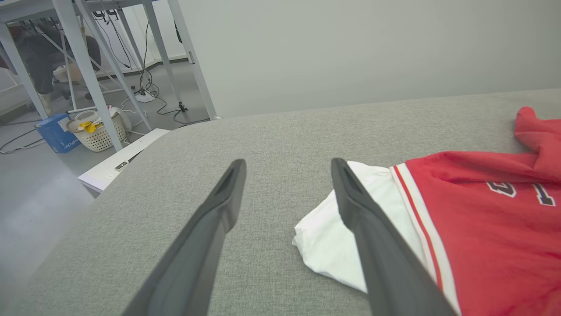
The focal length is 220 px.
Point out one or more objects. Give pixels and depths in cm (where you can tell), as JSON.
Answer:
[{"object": "blue carton", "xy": [55, 133], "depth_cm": 106.3}, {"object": "pale basket", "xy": [97, 134], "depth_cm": 100.9}, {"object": "floor among table legs", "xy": [169, 98]}]

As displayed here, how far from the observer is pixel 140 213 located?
0.798 feet

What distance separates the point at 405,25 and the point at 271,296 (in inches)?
23.37

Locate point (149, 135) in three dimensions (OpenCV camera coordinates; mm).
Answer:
(-495, -61, 803)

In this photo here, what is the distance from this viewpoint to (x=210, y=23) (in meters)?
0.529

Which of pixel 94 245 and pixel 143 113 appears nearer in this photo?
pixel 94 245

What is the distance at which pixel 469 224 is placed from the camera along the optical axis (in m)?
0.168

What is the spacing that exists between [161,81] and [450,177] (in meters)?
2.304

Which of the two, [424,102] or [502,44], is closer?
[424,102]

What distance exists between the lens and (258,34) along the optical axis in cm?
53.3

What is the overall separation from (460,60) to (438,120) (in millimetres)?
348

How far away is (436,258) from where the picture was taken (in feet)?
0.516

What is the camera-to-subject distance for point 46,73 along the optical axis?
149.9 centimetres

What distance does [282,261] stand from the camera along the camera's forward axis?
0.572 ft

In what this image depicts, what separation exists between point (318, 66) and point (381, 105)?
0.245 metres

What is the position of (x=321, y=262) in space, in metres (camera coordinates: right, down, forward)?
(0.033, 0.087, 0.165)

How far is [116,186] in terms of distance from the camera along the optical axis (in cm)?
30.5

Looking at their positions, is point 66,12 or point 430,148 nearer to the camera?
point 430,148
